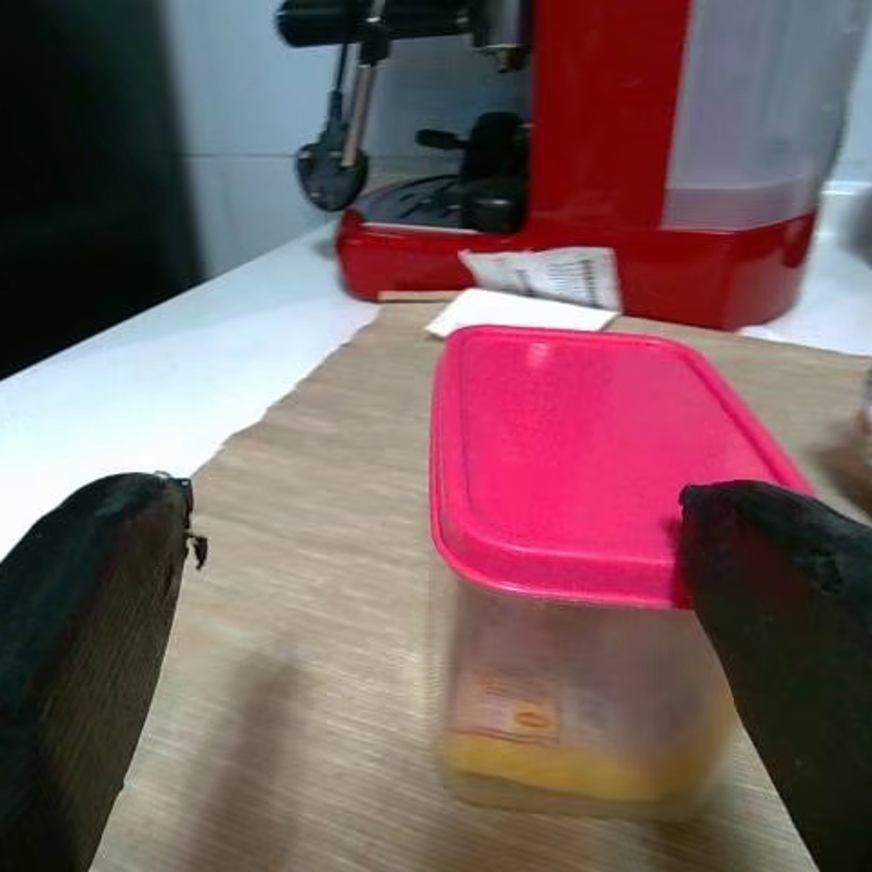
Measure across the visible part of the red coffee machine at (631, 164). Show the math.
True size ≈ 28.7 cm
Endpoints: (298, 164), (831, 164)
Size in pixels = 831 - 298 = 533 px
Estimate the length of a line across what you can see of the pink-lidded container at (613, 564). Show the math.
True size ≈ 10.4 cm
Endpoints: (601, 814), (625, 335)
Size in pixels = √((625 - 601)² + (814 - 335)²) = 480 px
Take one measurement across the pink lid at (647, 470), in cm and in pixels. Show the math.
True size ≈ 6.3 cm
Endpoints: (431, 456), (806, 482)
Size in pixels = √((806 - 431)² + (482 - 456)²) = 376 px
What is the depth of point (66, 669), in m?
0.06
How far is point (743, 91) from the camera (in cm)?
31.4
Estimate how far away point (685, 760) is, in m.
0.13
